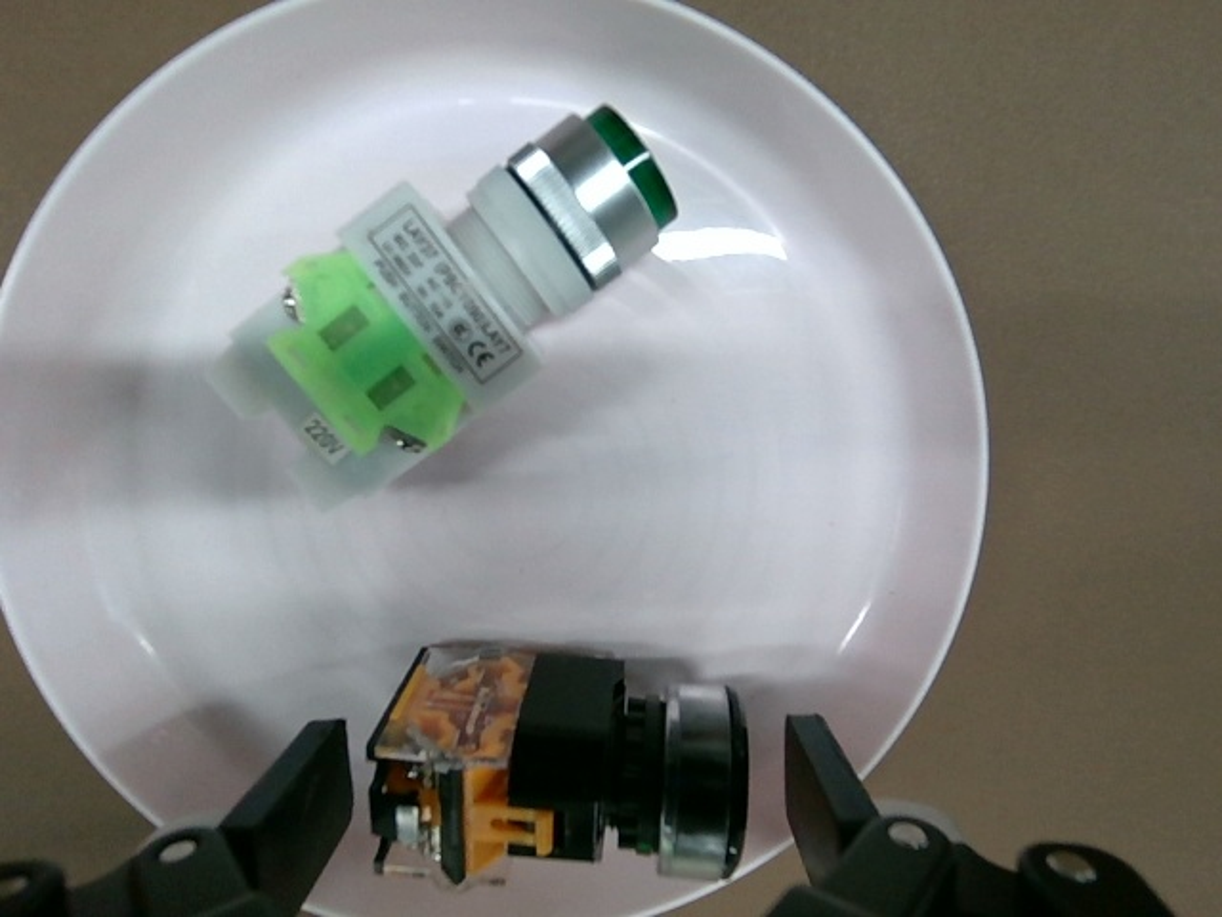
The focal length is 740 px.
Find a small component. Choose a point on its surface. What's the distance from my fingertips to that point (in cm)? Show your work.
Where the fingertips would meet: at (566, 730), depth ≈ 16.4 cm
Small component: at (506, 753), depth ≈ 13.0 cm
Ahead = object depth − fingertip depth = 13.0 − 16.4 = -3.4 cm
Right of the fingertips ≈ -0.8 cm
Down from the fingertips ≈ -0.8 cm
Total distance = √(ahead² + right² + down²) = √((-3.4)² + (-0.8)² + (-0.8)²) = 3.6 cm
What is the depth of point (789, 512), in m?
0.158
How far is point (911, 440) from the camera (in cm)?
15.0
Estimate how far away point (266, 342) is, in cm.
12.2
